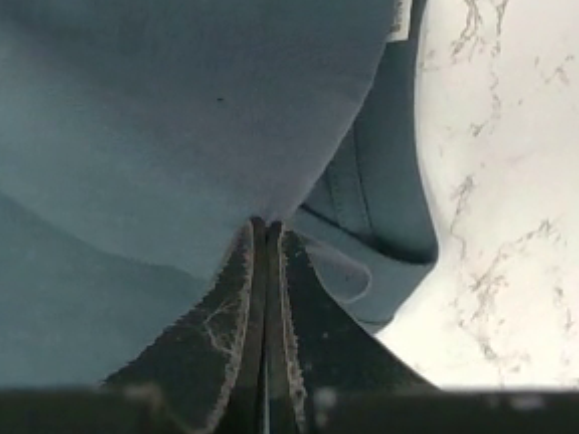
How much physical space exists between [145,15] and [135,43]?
1.1 cm

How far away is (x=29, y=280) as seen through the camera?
0.934ft

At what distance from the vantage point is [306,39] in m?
0.269

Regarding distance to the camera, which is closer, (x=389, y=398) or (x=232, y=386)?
(x=389, y=398)

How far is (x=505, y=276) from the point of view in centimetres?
28.4

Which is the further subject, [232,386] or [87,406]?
[232,386]

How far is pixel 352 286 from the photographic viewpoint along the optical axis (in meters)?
0.272

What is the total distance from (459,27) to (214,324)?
0.657ft

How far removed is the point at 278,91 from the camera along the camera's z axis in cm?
26.4

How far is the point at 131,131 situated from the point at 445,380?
5.59 inches

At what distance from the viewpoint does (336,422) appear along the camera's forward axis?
0.114 feet

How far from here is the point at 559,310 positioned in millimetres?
285

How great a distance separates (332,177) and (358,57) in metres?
0.043

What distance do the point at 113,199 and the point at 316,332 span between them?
0.175 meters

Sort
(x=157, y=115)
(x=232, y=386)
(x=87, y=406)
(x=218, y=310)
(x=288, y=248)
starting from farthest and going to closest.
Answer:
(x=157, y=115) > (x=288, y=248) > (x=218, y=310) > (x=232, y=386) > (x=87, y=406)

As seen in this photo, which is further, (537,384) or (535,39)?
(537,384)

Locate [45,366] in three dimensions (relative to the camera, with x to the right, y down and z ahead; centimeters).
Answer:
(-8.9, 5.4, 28.9)

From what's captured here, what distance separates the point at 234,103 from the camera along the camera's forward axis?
263 mm

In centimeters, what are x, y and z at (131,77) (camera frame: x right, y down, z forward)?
(-5.3, -4.7, 26.2)

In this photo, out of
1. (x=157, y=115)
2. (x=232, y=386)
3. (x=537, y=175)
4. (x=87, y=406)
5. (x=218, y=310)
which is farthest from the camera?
(x=537, y=175)

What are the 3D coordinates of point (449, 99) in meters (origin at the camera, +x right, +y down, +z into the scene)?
(0.056, -0.041, 0.274)

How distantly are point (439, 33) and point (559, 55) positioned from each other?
43mm

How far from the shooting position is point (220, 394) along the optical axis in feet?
0.252
